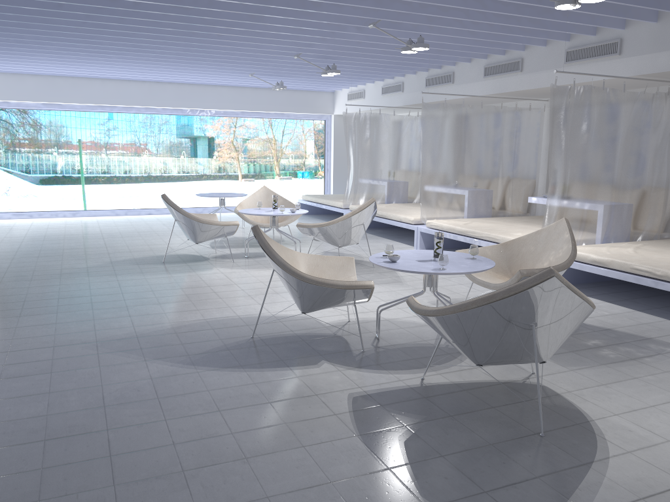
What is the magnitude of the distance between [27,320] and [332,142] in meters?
8.80

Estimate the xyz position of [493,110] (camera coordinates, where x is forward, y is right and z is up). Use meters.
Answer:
(7.65, 2.09, 1.86)

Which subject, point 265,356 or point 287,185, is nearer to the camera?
point 265,356

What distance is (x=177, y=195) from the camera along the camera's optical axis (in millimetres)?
12794

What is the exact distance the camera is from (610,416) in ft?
9.11

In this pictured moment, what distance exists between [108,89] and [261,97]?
2.81 metres

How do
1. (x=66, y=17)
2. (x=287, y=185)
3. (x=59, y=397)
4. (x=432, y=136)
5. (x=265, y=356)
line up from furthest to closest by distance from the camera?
(x=287, y=185), (x=432, y=136), (x=66, y=17), (x=265, y=356), (x=59, y=397)

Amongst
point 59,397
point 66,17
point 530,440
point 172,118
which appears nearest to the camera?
point 530,440

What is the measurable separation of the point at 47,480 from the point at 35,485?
42mm

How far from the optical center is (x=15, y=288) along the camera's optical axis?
514 cm

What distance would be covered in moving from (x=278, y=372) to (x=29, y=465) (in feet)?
4.38

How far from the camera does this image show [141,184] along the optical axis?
12.4m

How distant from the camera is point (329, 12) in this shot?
5.16 metres

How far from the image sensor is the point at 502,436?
257 centimetres

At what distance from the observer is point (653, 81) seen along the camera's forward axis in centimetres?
603

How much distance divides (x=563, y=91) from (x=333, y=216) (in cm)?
648

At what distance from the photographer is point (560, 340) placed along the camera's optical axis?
9.21 feet

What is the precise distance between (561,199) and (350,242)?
2203 millimetres

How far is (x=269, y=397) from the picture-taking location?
294 centimetres

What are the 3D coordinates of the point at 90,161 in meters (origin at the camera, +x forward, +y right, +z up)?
(11.97, -5.04, 1.86)

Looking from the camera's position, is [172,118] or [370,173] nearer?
[370,173]

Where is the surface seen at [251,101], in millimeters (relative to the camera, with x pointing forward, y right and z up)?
(11344, -1631, 2923)
